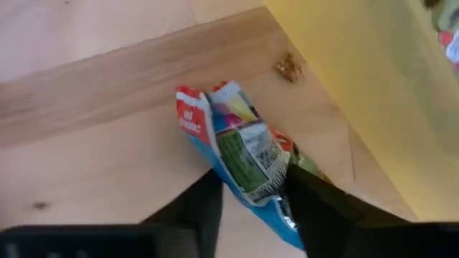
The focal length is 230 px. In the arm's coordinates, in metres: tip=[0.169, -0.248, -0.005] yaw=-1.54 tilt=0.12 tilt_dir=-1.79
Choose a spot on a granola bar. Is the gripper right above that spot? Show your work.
Granola bar: at (240, 146)
Spot straight below the gripper: (252, 171)
Offset right in the picture ≈ -0.009 m
Offset up in the picture ≈ 0.022 m
Picture right, in the arm's axes = (cos(yaw), sin(yaw)) = (cos(-1.54), sin(-1.54)) = (0.031, -1.000)
Picture up, in the arm's axes = (-sin(yaw), cos(yaw)) = (1.000, 0.031)
Move = offset right · picture right + offset up · picture up = -0.009 · (0.031, -1.000) + 0.022 · (1.000, 0.031) = (0.022, 0.010) m
New position = tip + move = (0.169, -0.248) + (0.022, 0.010) = (0.191, -0.238) m
Length of the move = √(0.022² + 0.010²) = 0.024 m
Lined up (within 0.02 m)? 0.024 ≥ 0.02, so no
